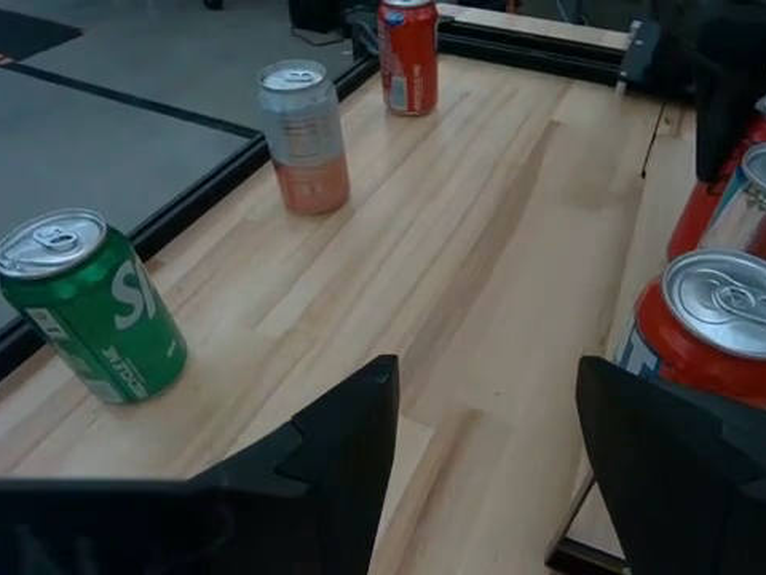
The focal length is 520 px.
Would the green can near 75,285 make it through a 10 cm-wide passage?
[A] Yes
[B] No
[A]
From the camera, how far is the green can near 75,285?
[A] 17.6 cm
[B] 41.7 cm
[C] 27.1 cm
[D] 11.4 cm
[C]
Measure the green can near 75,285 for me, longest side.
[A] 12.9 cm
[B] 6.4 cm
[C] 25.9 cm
[A]
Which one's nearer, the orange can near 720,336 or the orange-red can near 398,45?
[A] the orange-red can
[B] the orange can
[B]
